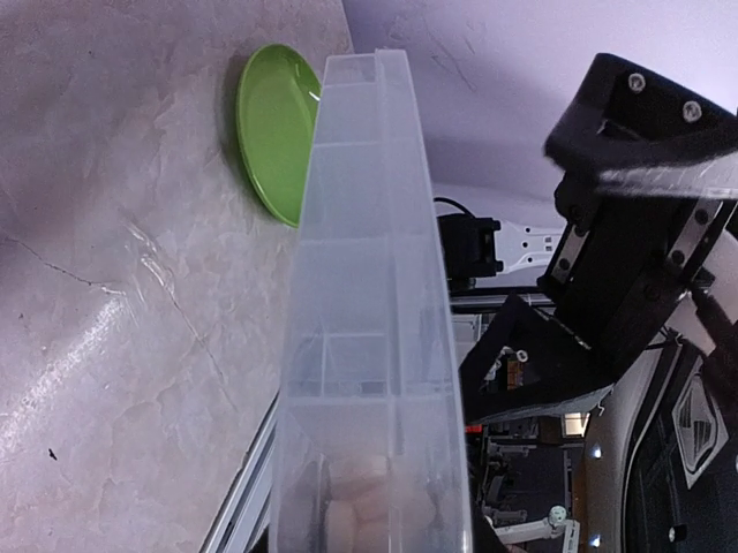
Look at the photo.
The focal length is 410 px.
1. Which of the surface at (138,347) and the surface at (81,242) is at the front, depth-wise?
the surface at (81,242)
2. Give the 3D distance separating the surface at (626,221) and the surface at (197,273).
approximately 219 mm
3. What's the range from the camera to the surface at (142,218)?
approximately 183 mm
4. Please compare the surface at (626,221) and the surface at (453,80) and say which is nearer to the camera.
the surface at (626,221)
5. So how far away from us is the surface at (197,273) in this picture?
approximately 223 mm
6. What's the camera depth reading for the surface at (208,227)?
approximately 232 mm
